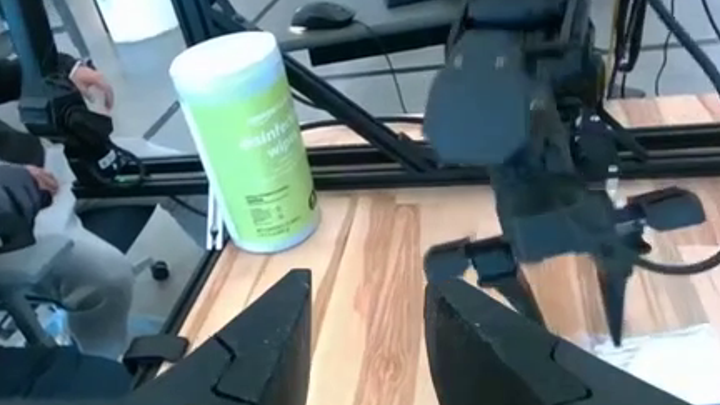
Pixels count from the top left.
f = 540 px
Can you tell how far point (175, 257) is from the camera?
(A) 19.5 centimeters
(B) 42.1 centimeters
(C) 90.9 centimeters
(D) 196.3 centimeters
D
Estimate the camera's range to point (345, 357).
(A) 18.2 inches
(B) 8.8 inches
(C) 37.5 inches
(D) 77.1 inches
A
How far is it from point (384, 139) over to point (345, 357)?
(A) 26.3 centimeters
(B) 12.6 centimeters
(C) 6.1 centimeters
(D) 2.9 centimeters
A
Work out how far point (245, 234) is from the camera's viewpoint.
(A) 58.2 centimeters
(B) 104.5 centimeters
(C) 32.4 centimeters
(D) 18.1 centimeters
A
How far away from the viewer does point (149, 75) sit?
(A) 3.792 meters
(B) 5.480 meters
A
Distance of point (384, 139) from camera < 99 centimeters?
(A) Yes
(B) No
A
